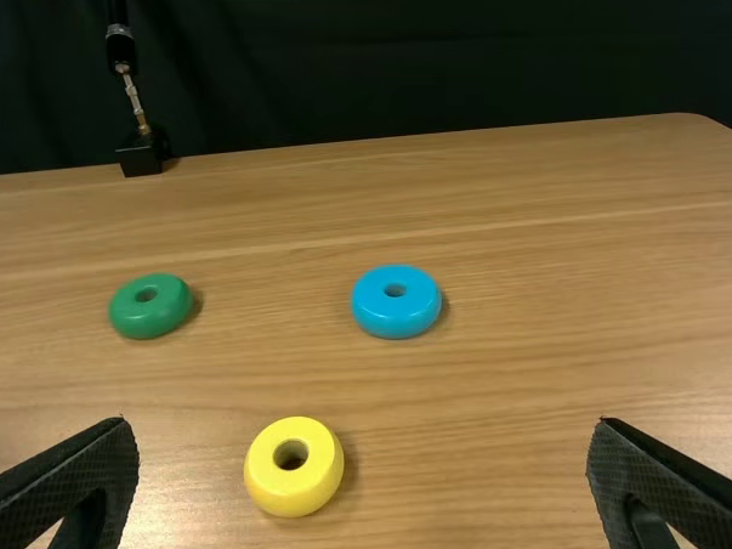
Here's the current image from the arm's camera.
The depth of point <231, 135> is 71.1 cm.
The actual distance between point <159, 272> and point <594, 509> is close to 35.2 cm.
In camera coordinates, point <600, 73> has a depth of 65.8 cm.
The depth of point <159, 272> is 39.8 cm.
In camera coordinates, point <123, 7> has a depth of 54.6 cm.
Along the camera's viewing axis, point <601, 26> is 62.6 cm out.
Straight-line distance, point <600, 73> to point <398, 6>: 29.8 cm.
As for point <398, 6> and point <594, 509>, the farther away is point <398, 6>.
